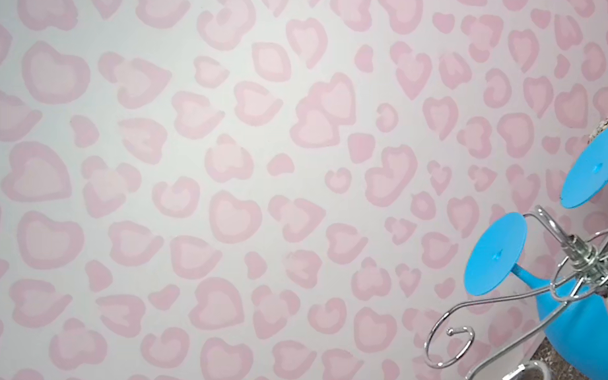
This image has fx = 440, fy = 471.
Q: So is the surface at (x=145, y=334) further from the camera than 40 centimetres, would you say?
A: yep
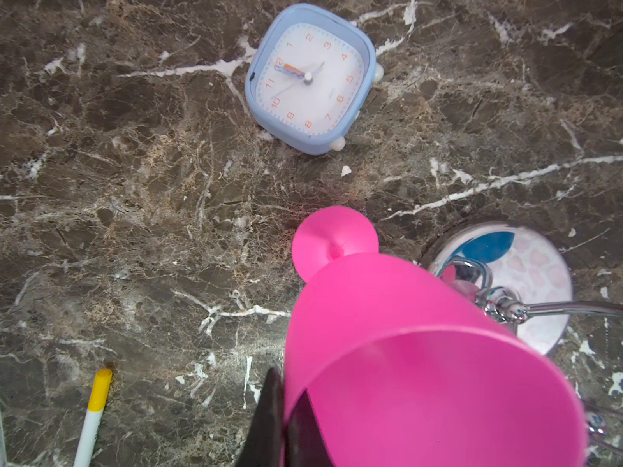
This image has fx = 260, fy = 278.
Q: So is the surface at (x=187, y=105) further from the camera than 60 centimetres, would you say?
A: nope
